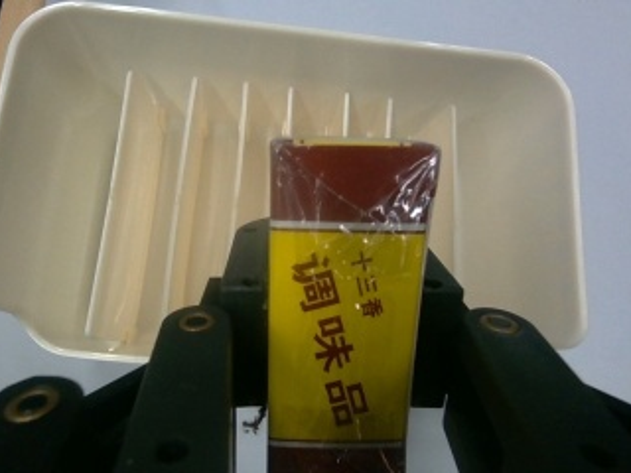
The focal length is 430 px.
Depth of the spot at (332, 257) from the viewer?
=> The depth is 7.0 cm.
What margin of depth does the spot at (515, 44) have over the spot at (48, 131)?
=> About 12.4 cm further away.
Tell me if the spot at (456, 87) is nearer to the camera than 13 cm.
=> no
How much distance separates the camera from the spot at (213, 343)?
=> Close to 6.7 cm.
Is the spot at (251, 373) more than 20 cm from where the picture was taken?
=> no
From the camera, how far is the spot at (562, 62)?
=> It's roughly 31.5 cm from the lens.
